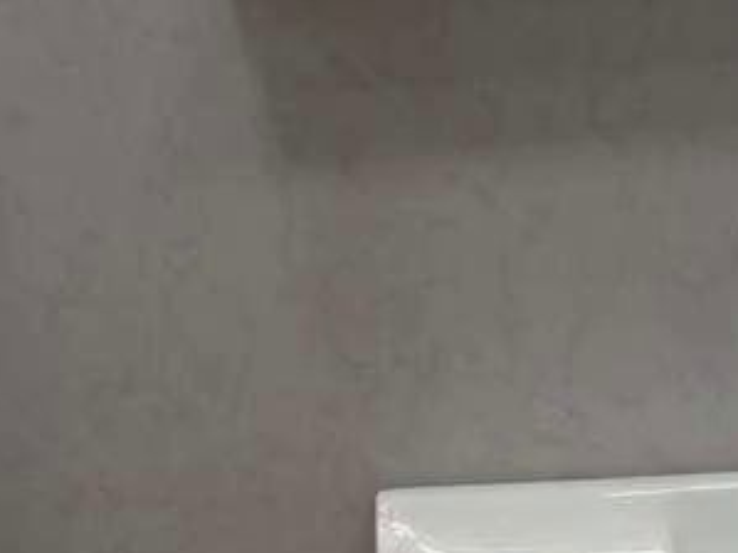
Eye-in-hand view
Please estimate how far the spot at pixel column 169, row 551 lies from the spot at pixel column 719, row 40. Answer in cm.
53.6 centimeters
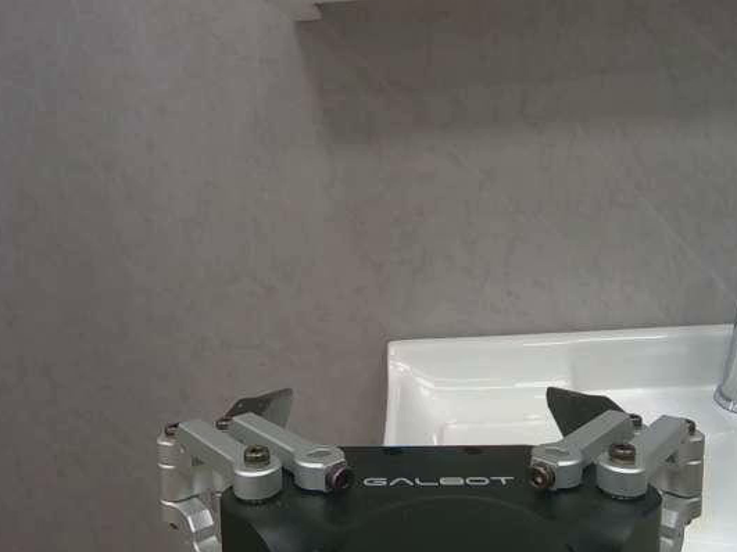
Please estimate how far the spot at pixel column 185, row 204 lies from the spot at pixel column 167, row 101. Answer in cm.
11.3 centimeters
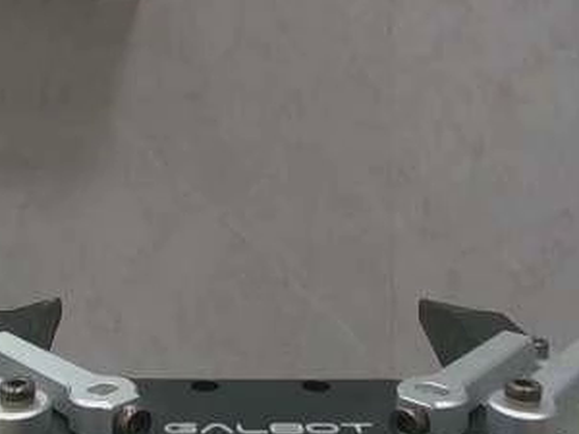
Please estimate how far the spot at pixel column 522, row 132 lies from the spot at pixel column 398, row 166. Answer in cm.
8.8 centimeters
